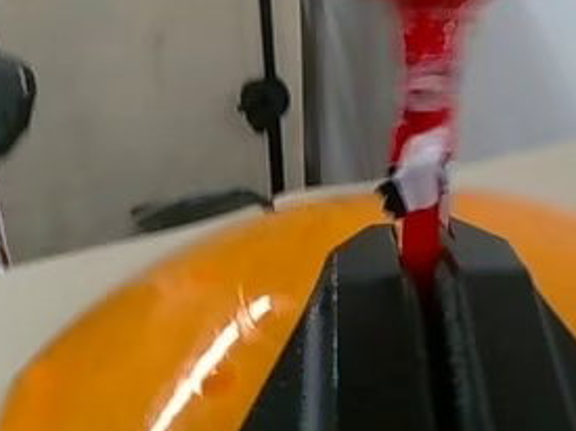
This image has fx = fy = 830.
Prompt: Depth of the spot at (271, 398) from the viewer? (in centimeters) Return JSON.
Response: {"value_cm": 6.8}

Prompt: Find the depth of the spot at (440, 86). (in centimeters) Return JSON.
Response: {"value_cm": 8.6}

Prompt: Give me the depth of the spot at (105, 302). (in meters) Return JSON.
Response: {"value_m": 0.163}

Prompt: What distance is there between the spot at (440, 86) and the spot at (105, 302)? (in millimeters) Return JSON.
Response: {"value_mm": 97}

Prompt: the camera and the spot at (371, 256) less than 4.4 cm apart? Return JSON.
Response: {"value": false}

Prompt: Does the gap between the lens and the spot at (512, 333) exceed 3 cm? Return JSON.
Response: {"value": true}

